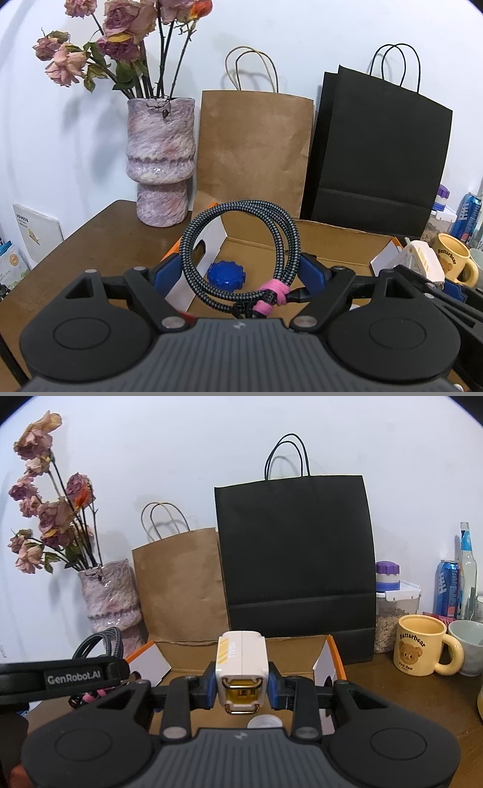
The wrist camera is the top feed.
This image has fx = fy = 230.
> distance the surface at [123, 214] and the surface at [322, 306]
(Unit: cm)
About 47.7 cm
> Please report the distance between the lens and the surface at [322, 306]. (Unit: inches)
About 2.7 in
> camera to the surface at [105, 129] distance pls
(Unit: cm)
About 47.9 cm
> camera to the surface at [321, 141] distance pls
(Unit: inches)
About 13.8 in
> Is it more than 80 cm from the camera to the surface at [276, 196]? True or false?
False
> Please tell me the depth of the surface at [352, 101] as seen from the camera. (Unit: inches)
About 11.6 in
